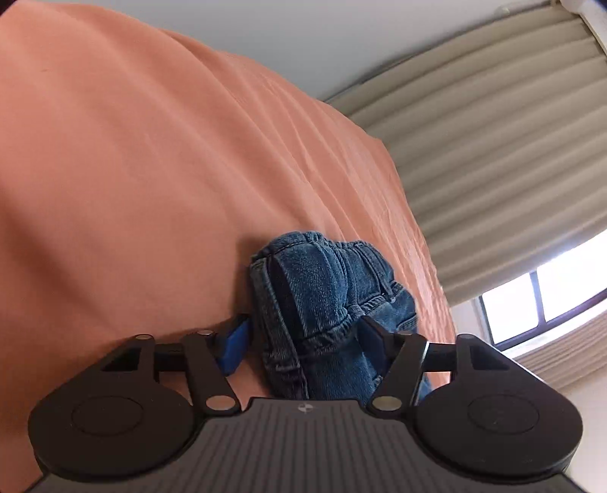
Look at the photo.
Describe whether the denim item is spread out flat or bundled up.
The denim item is bundled up in a compact shape.
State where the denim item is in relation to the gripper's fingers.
The denim item is between the gripper's two fingers.
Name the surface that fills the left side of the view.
A surface covered in orange fabric
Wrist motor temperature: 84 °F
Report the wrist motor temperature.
The wrist motor temperature is 84 °F.
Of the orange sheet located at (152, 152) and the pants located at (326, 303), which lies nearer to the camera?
the orange sheet
